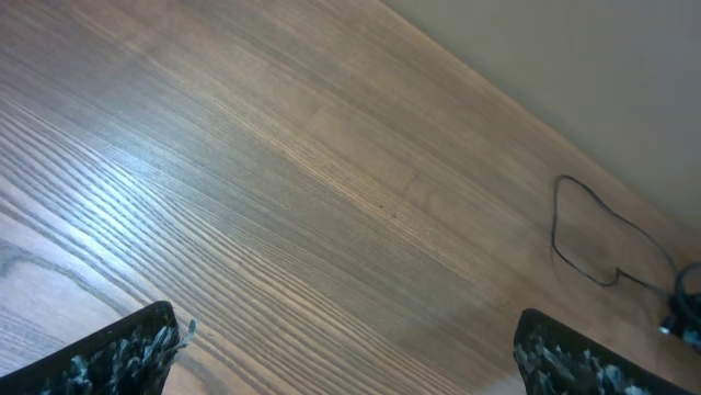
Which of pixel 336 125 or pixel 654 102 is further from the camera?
pixel 654 102

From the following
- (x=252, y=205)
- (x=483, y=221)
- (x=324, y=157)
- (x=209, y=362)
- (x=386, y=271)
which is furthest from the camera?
(x=483, y=221)

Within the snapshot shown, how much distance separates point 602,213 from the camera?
639 mm

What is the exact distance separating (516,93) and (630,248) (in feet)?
1.13

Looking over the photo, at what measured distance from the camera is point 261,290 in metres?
0.38

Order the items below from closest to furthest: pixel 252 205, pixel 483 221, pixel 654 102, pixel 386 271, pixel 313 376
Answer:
pixel 313 376, pixel 252 205, pixel 386 271, pixel 483 221, pixel 654 102

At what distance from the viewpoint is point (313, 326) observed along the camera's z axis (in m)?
0.38

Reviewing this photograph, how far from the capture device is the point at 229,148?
42.2 cm

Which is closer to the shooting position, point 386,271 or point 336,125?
point 386,271

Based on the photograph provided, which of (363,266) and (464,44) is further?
(464,44)

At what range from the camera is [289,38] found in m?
0.53

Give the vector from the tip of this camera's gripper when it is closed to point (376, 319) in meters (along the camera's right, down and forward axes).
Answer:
(0.029, 0.106, 0.312)

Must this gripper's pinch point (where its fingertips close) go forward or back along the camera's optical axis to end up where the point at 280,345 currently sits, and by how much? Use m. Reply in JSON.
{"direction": "forward", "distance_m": 0.266}

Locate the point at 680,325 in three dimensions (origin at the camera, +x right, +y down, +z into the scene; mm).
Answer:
(546, 211, 584)

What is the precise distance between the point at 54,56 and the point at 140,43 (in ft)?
0.29

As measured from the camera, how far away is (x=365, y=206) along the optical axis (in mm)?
460

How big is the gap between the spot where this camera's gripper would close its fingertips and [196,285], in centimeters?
30.6

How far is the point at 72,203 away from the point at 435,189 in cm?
42.9

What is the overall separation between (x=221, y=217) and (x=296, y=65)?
9.93 inches

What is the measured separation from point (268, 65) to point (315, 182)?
184mm

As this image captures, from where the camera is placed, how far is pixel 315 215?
43.1 cm

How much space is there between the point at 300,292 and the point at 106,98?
30.5 cm

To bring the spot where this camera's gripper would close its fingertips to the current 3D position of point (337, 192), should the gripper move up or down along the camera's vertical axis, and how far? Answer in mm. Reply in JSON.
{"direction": "up", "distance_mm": 41}

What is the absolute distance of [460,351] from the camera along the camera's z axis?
0.43 metres

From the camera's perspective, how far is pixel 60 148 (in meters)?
0.36

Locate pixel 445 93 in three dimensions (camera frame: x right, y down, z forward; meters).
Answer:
(0.160, -0.177, 0.605)

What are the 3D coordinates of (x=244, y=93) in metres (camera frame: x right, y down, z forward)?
(-0.139, -0.135, 0.460)
